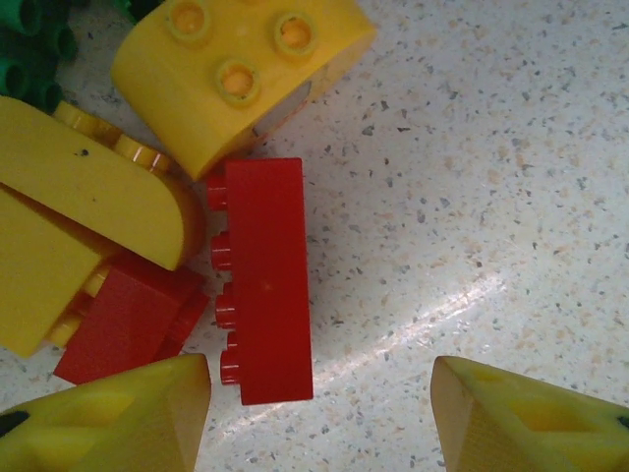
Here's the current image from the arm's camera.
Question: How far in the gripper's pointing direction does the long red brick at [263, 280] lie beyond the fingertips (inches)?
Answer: 0.5 inches

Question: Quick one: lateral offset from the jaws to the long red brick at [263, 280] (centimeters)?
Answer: 1.4 centimeters left

